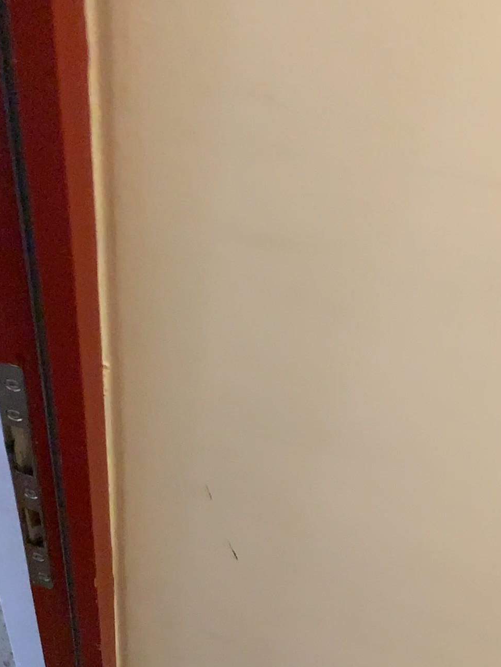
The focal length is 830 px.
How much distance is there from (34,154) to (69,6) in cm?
6

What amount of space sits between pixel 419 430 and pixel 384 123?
160mm

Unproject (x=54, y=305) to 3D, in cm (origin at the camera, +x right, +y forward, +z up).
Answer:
(-9, 36, 1)

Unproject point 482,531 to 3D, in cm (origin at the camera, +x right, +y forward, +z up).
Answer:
(12, 44, -10)

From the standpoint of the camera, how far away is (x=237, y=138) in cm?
31

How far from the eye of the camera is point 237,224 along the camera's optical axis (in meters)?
0.34

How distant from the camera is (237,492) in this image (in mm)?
470

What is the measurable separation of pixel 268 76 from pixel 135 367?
0.18 metres

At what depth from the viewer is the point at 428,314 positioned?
13.7 inches

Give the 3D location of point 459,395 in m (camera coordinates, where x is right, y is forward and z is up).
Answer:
(0.09, 0.38, -0.03)

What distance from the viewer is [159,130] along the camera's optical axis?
12.6 inches

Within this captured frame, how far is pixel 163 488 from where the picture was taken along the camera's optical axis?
0.49 m

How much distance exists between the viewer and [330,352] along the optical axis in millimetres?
380

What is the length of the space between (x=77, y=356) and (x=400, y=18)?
8.0 inches

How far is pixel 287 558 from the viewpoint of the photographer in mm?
502

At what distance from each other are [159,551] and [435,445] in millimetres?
217

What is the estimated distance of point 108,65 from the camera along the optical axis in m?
0.31

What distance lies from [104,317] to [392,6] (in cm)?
20
